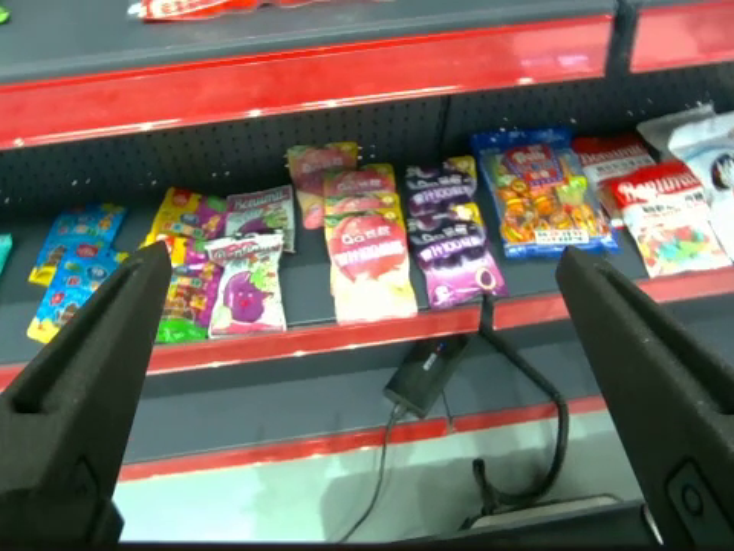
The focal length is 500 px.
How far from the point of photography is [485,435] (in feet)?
3.52

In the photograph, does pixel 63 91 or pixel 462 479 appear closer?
pixel 63 91

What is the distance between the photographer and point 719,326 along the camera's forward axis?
1.16m

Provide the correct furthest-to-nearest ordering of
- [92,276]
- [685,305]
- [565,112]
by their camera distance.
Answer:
1. [685,305]
2. [565,112]
3. [92,276]

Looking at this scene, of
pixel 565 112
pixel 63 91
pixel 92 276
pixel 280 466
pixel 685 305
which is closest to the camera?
pixel 63 91

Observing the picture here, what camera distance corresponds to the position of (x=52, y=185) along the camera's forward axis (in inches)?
30.34

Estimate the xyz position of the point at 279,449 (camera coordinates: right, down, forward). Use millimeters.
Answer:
(-179, 354, 995)

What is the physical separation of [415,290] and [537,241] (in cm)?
18.8

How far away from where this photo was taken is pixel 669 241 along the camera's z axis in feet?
2.49

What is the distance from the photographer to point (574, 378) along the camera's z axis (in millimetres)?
1090

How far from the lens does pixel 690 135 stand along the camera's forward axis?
814 millimetres

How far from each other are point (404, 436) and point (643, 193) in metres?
0.62

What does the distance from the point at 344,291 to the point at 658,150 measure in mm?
583

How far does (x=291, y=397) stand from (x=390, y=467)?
25.3 cm

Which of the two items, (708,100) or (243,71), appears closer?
(243,71)

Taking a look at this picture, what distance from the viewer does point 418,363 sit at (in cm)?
104.4

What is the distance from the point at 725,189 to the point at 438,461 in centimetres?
69.6

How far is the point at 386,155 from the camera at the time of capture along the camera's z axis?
849 millimetres

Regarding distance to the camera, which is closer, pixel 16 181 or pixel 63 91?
pixel 63 91

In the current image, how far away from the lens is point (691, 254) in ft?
2.48

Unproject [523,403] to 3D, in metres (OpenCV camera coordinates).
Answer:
(0.324, 0.268, 1.060)

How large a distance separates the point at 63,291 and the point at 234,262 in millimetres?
247

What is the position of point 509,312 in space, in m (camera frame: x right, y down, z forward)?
(0.203, 0.055, 0.730)
